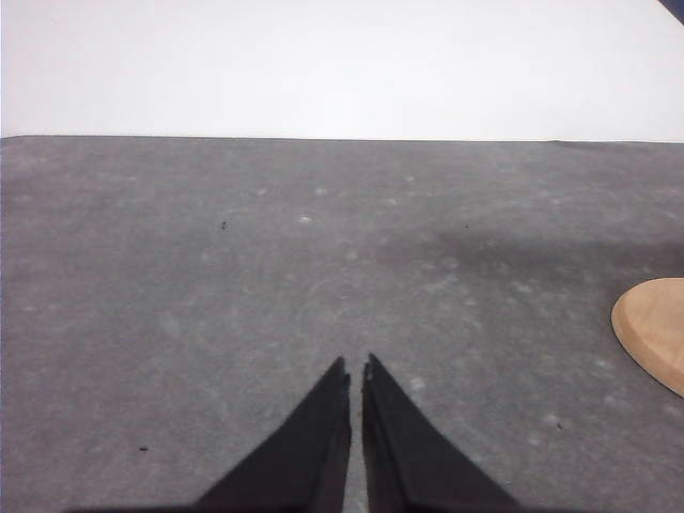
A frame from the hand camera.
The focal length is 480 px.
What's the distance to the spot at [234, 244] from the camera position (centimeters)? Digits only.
43.4
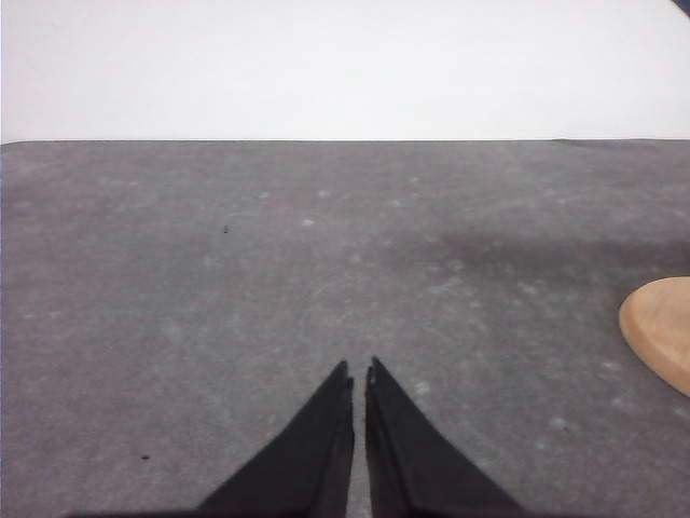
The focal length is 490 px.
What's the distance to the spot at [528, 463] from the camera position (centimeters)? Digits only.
25.0
